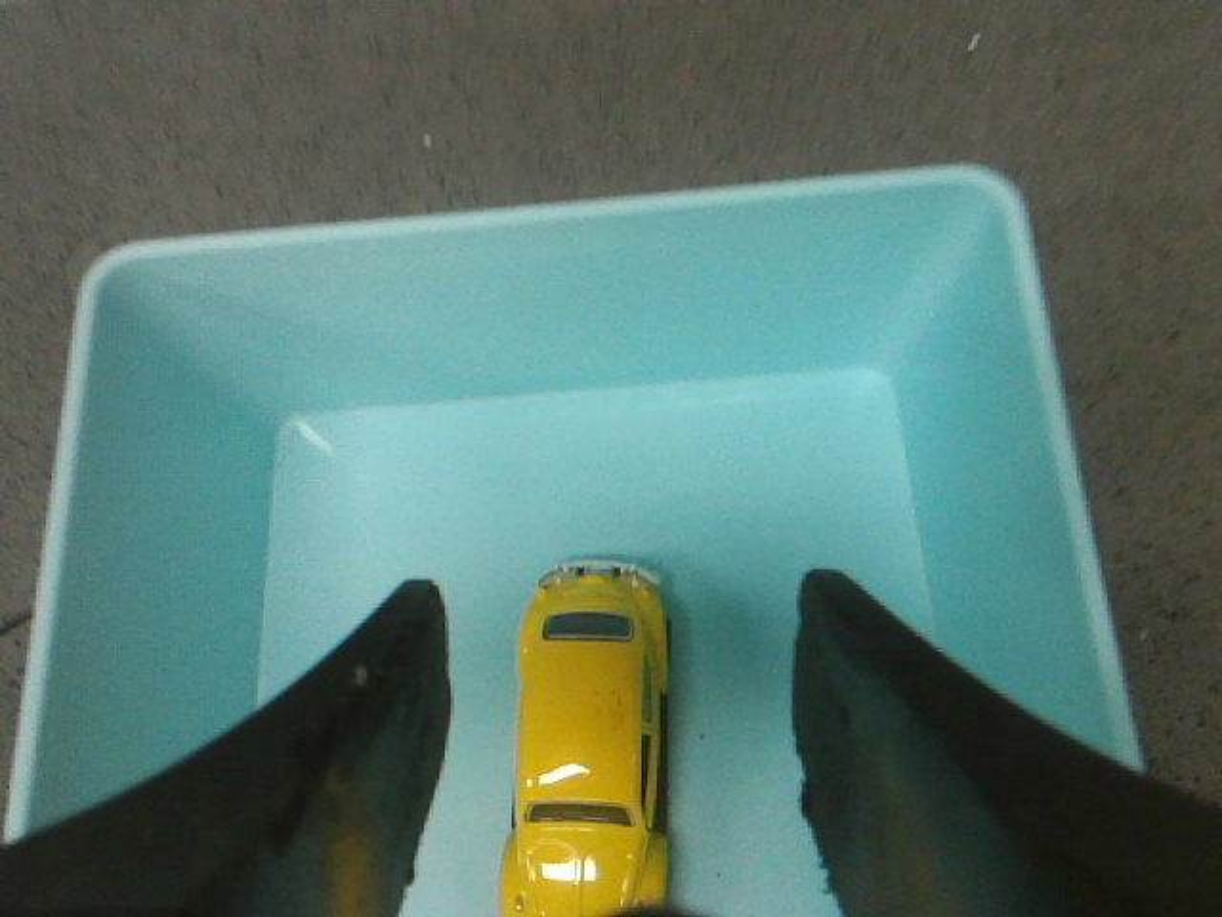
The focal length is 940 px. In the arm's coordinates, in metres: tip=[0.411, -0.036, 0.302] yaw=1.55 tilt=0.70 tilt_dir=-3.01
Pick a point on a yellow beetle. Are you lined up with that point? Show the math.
Yellow beetle: pixel (587, 755)
Where the gripper would land, going straight down: (659, 719)
Gap right in the picture ≈ -0.018 m
Gap up in the picture ≈ -0.009 m
Picture right, in the arm's axes = (cos(yaw), sin(yaw)) = (cos(1.55), sin(1.55)) = (0.021, 1.000)
Picture up, in the arm's axes = (-sin(yaw), cos(yaw)) = (-1.000, 0.021)
Move = gap right × picture right + gap up × picture up = -0.018 × (0.021, 1.000) + (-0.009) × (-1.000, 0.021) = (0.009, -0.018) m
Target = tip + move = (0.411, -0.036) + (0.009, -0.018) = (0.420, -0.054) m
Distance to move = √(0.009² + (-0.018)²) = 0.02012 m
Lined up (within 0.02 m)? 0.02012 ≥ 0.02, so no
